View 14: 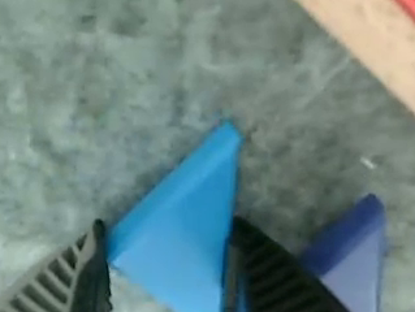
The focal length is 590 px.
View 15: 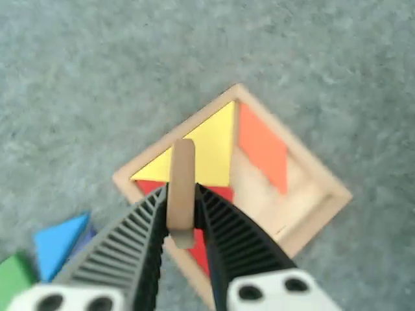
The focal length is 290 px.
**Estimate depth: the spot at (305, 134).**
9.0 inches.

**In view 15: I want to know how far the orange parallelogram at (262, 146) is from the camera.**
8.5 inches.

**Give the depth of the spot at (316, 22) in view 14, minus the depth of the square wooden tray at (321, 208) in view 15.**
-3.9 inches.

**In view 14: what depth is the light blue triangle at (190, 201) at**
4.3 inches.

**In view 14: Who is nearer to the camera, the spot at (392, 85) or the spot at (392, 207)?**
The spot at (392, 85).

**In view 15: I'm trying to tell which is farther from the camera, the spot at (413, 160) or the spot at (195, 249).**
The spot at (413, 160).

